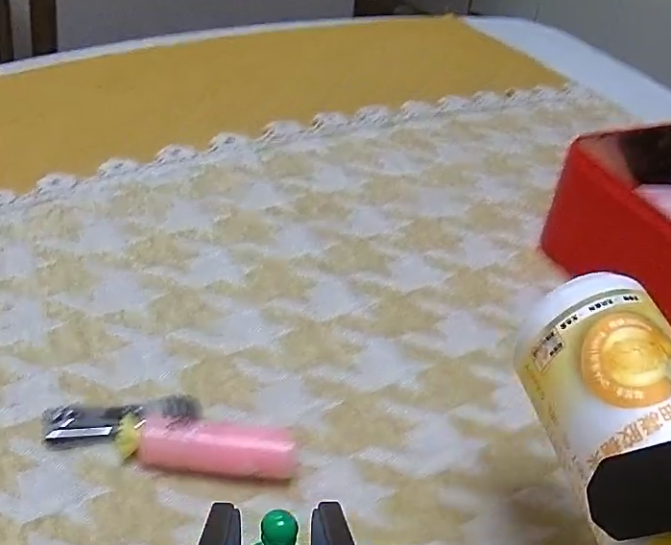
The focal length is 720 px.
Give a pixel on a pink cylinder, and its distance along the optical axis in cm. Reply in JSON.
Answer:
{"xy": [214, 450], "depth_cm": 23.3}

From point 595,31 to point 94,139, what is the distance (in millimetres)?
2295

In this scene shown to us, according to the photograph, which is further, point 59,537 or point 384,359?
point 384,359

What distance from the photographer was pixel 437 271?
34.8cm

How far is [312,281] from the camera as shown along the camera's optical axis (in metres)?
0.330

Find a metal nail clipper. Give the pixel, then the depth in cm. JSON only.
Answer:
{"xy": [89, 423], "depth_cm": 24.1}

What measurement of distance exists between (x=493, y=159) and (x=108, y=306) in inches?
10.38

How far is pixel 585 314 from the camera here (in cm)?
18.1

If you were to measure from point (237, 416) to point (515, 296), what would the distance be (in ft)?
0.503

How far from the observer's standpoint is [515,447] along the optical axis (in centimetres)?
26.5

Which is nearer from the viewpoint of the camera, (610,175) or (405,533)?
(405,533)

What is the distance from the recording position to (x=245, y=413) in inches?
10.37

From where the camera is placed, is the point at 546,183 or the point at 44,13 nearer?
the point at 546,183

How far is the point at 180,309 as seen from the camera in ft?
0.998

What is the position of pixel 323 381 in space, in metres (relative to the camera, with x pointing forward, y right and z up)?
(0.281, -0.004, -0.043)

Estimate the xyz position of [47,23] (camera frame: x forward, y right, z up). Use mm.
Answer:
(918, -397, 362)

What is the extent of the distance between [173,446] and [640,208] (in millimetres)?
227

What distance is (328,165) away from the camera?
416 mm

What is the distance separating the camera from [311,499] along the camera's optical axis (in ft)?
0.774
